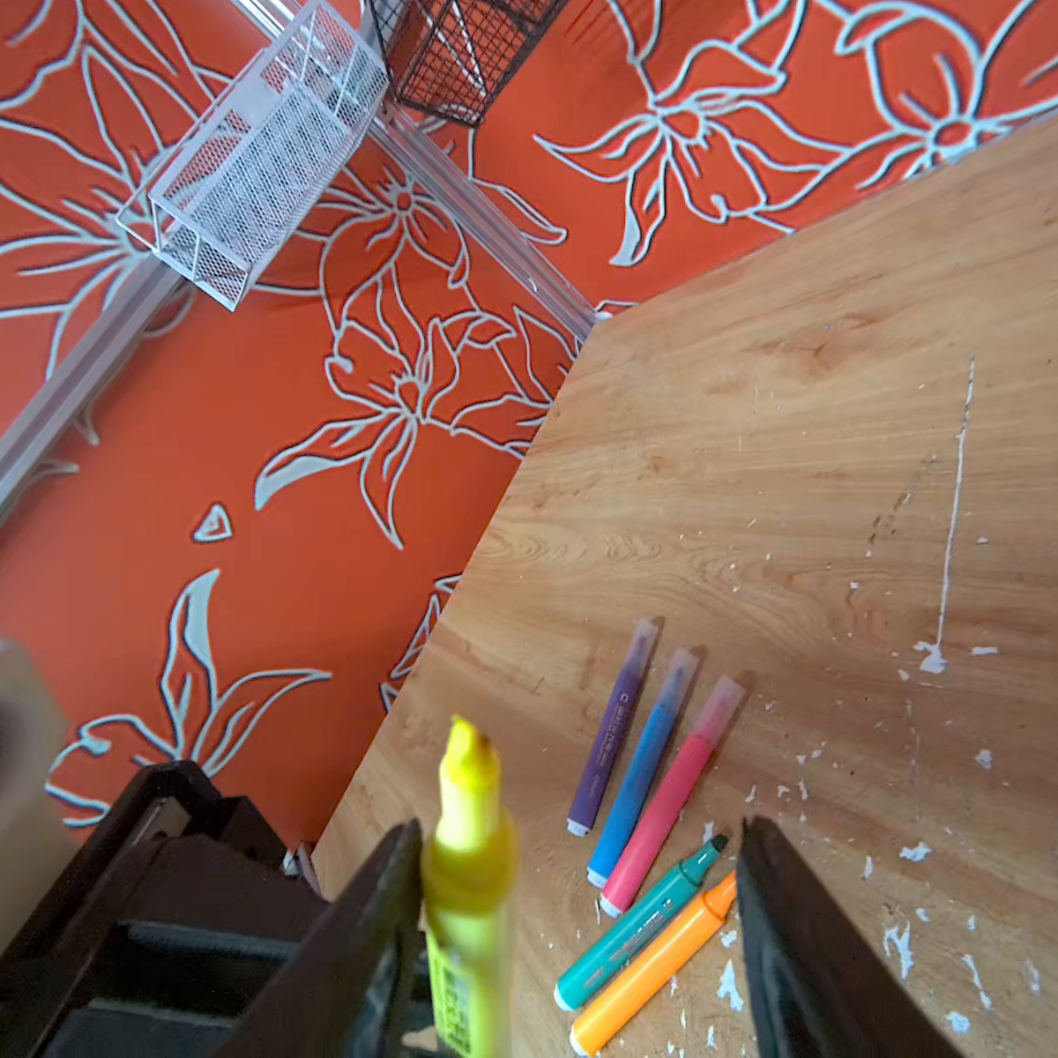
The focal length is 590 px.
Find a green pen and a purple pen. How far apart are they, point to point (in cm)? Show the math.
Green pen: at (657, 909), depth: about 29.6 cm
Purple pen: at (615, 721), depth: about 38.6 cm
Offset in the image plane: about 6.0 cm
Depth offset = 38.6 - 29.6 = 9.0 cm
Total distance = sqrt(offset in the image plane^2 + depth offset^2) = sqrt(6.0^2 + 9.0^2) = 10.8 cm
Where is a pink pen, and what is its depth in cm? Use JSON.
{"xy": [674, 791], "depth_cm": 32.5}
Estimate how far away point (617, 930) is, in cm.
30.4
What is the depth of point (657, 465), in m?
0.531
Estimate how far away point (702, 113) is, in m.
0.545
